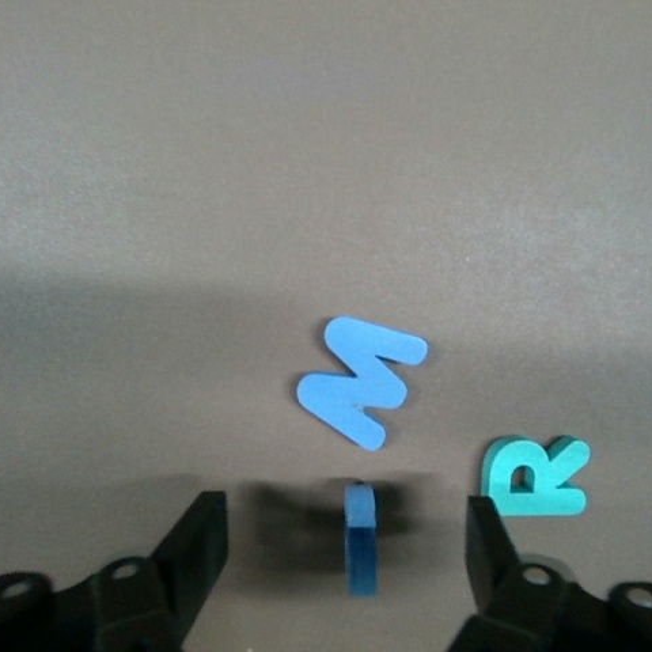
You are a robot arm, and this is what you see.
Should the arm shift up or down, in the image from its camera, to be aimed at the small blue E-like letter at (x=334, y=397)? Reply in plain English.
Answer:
The answer is up.
